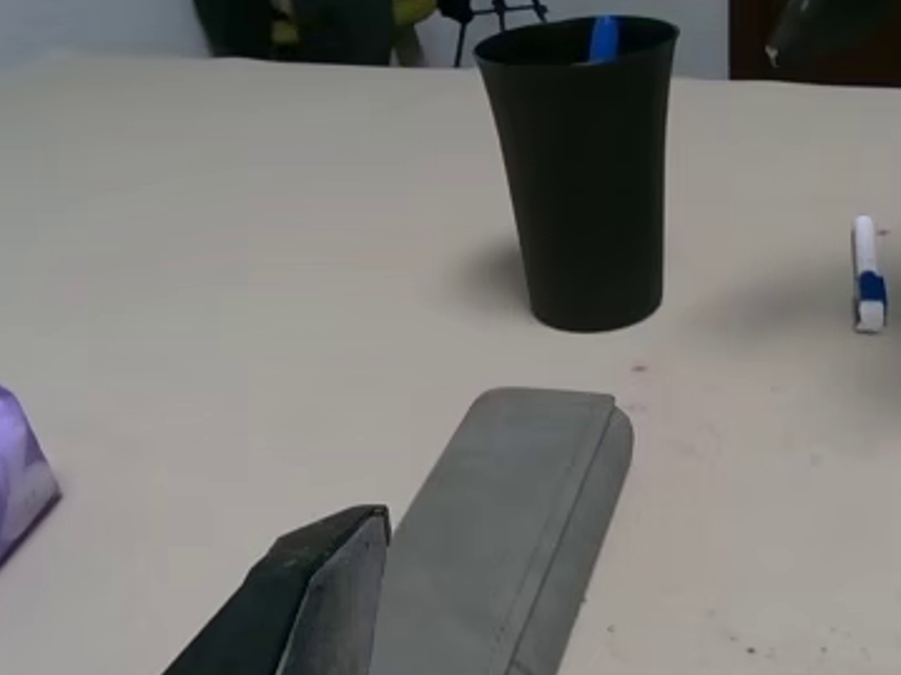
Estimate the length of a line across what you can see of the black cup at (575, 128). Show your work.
Actual size: about 13.1 cm
Edges: (575, 21), (575, 329)
Apparent size = 329 - 21 = 308 px
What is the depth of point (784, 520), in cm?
30.5
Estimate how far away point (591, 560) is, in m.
0.291
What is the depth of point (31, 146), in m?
0.766
